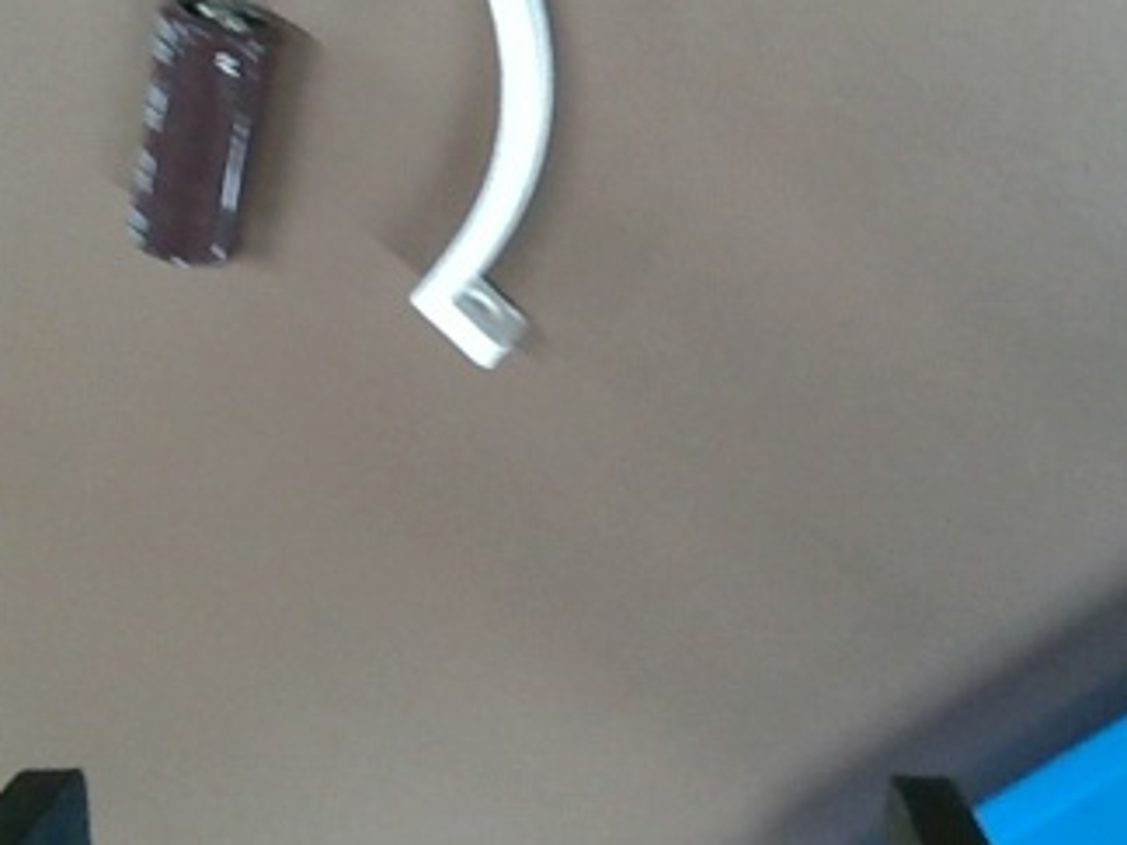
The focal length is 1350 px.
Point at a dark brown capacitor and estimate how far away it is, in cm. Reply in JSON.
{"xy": [217, 46], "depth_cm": 31.5}
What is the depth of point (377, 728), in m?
0.43
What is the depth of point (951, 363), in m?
0.36
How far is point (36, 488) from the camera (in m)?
0.40
